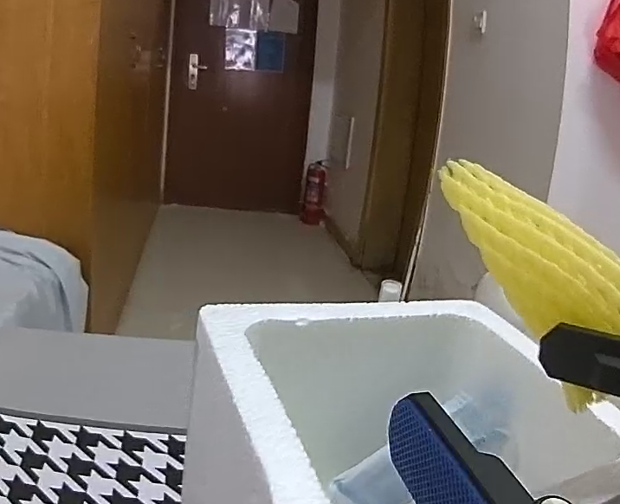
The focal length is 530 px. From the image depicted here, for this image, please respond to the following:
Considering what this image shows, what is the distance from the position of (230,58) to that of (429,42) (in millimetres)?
1710

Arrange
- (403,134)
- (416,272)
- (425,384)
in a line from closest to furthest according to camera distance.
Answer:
1. (425,384)
2. (416,272)
3. (403,134)

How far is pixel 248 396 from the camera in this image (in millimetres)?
195

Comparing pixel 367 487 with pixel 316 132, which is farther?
pixel 316 132

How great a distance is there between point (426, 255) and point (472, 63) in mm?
817

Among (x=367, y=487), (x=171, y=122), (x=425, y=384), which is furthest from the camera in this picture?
(x=171, y=122)

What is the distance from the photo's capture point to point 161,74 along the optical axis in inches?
125.87

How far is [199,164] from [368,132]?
140.7 cm

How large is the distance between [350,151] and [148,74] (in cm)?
141.7

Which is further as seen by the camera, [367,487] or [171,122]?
[171,122]

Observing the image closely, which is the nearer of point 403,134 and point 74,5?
point 74,5

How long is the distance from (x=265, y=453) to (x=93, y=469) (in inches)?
9.54

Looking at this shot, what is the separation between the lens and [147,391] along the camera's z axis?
1.473 feet

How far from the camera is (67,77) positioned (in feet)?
3.94

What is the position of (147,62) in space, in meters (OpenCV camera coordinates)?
(-0.743, -0.910, 2.347)

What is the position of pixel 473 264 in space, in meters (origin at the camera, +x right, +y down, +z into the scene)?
(0.592, 0.046, 1.858)

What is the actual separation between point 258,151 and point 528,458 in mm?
3773

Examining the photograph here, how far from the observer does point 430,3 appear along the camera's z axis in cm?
239.4

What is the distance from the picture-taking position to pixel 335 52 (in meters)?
3.77

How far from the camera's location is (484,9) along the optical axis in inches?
69.27

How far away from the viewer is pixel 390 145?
2.89m

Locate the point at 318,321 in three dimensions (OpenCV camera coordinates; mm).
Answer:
(5, 36, 274)

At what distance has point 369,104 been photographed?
3.05 m
